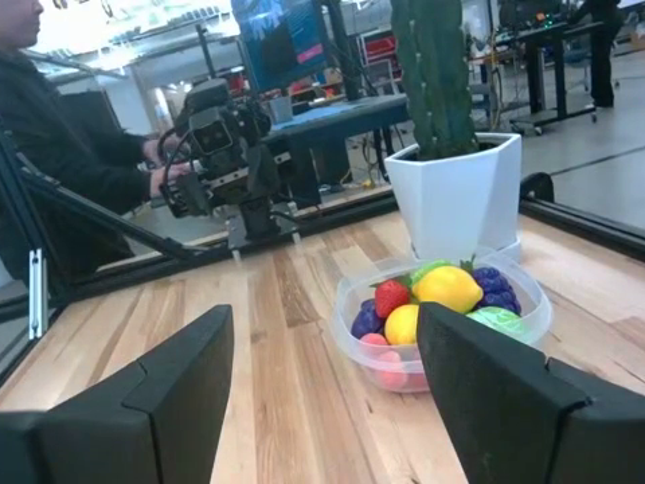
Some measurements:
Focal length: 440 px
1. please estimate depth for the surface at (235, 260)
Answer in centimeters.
I'd estimate 73.6 centimeters.
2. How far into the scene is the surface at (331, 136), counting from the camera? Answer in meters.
That's 1.156 meters.
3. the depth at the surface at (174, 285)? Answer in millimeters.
I'd estimate 691 millimeters.
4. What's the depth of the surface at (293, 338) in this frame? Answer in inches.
Close to 18.5 inches.
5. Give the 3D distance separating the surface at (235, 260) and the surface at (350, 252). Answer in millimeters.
Around 204 millimeters.
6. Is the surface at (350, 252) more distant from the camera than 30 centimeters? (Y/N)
Y.
